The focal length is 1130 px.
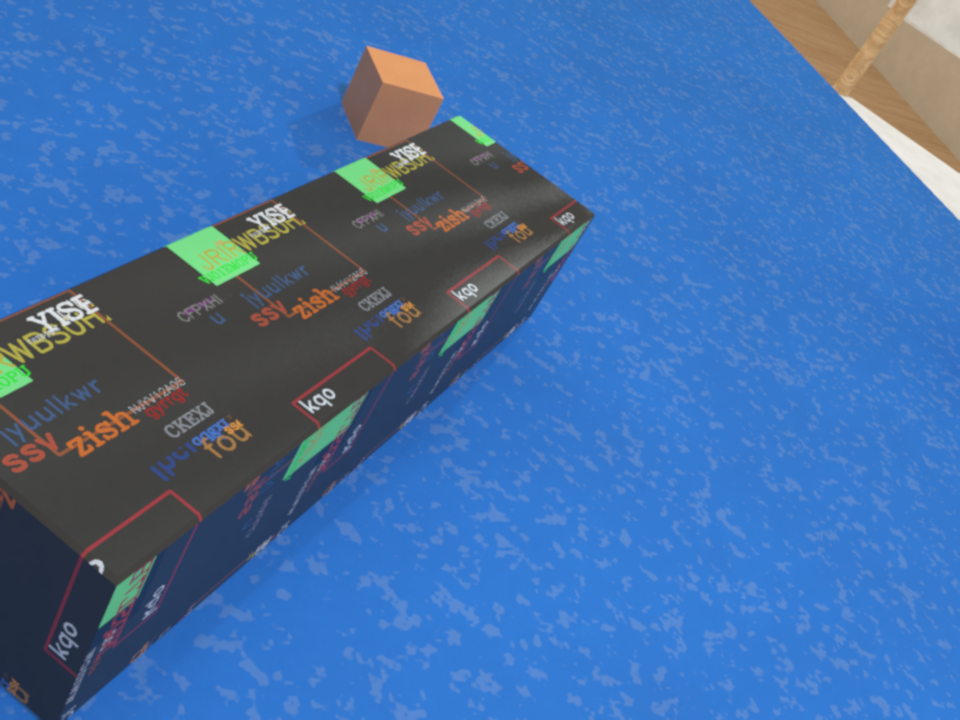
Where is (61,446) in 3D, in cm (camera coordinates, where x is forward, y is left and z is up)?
(17.4, 6.5, -1.3)

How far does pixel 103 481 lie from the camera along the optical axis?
0.568 feet

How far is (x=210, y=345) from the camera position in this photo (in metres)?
0.207

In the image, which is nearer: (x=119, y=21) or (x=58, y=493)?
(x=58, y=493)

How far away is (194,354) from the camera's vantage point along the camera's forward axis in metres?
0.203

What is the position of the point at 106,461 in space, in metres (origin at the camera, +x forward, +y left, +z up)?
(0.176, 0.058, -0.016)

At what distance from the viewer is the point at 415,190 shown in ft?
0.931

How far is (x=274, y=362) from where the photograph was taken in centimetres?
21.1

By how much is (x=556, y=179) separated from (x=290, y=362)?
23.2 cm

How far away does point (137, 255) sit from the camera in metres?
0.282

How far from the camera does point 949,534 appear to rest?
1.195 feet

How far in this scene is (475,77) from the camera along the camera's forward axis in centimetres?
46.1

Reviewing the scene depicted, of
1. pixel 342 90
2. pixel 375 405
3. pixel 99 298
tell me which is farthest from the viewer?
pixel 342 90

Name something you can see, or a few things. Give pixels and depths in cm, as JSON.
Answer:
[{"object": "cube", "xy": [390, 98], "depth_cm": 37.0}]

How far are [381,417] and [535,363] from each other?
90mm

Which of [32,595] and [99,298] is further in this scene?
[99,298]

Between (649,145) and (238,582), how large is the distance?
32.7 cm

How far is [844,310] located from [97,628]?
361 millimetres
